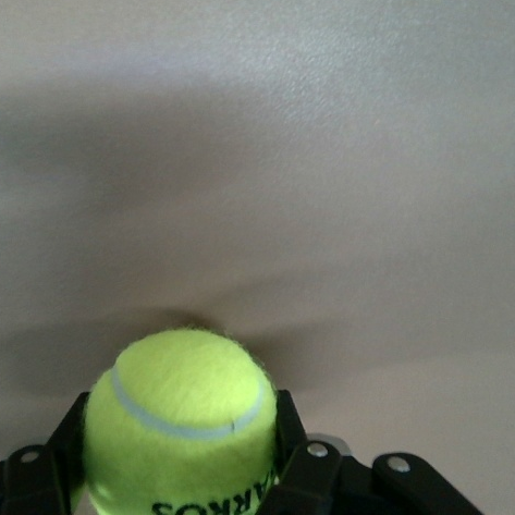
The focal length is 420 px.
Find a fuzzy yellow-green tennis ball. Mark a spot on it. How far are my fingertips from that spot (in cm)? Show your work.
Where the fingertips would meet: pixel (184, 408), depth ≈ 16.4 cm
Fuzzy yellow-green tennis ball: pixel (180, 417), depth ≈ 11.0 cm
Forward = object depth − fingertip depth = 11.0 − 16.4 = -5.4 cm
Right of the fingertips ≈ 0.2 cm
Down from the fingertips ≈ -1.7 cm
Distance = √(forward² + right² + down²) = √((-5.4)² + 0.2² + (-1.7)²) = 5.7 cm
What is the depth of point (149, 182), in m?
0.149
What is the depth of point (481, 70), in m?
0.141
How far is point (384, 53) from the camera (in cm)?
13.8
